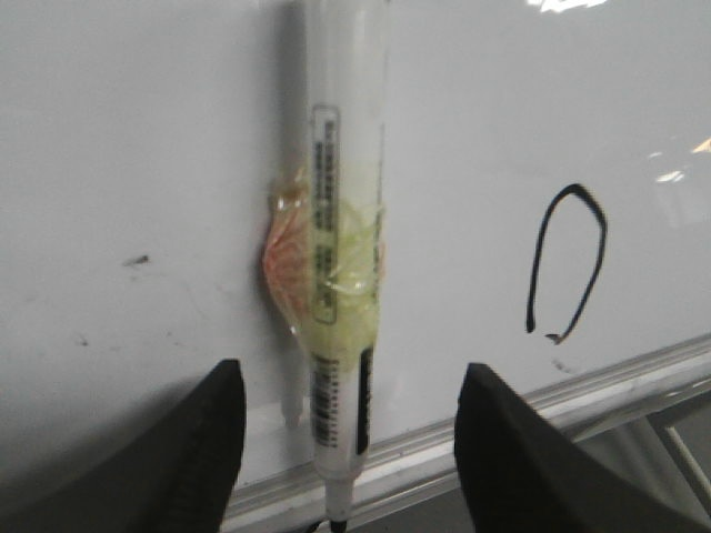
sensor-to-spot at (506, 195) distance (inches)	6.0
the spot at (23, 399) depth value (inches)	4.8
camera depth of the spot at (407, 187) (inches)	5.5
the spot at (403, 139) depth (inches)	5.2
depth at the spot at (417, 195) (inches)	5.5
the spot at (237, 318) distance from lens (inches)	5.3
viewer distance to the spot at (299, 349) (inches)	5.7
